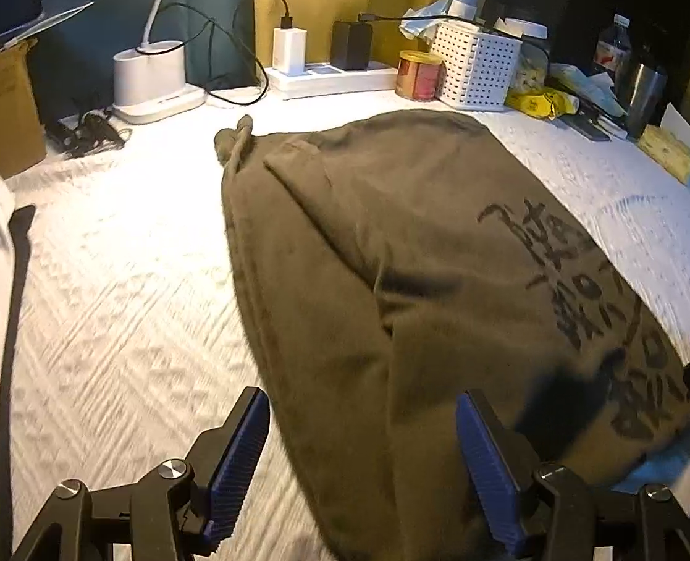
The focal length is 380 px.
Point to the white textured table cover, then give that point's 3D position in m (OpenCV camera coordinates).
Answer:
(120, 293), at (-0.128, 0.006, 0.190)

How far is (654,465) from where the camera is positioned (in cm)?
13.4

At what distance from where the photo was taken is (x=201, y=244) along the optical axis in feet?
0.733

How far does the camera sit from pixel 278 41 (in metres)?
0.401

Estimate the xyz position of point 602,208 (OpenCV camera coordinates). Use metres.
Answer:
(0.265, -0.079, 0.325)

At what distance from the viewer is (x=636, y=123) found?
0.513 m

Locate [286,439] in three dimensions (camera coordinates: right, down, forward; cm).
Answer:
(-2.5, 6.5, 14.5)

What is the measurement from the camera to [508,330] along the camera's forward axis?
16.6cm

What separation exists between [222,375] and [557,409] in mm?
154

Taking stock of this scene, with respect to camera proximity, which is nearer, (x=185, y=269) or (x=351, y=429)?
(x=351, y=429)

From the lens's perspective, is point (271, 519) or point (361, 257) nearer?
point (271, 519)

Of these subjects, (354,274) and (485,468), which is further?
(354,274)

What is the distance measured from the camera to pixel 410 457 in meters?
0.126

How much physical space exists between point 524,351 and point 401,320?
5.8cm

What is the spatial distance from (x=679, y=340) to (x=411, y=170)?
0.258m

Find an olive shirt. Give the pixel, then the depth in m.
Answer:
[398,275], 0.184 m

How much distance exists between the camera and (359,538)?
0.115 m

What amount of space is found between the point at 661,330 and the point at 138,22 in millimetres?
589

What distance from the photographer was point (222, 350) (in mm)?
175
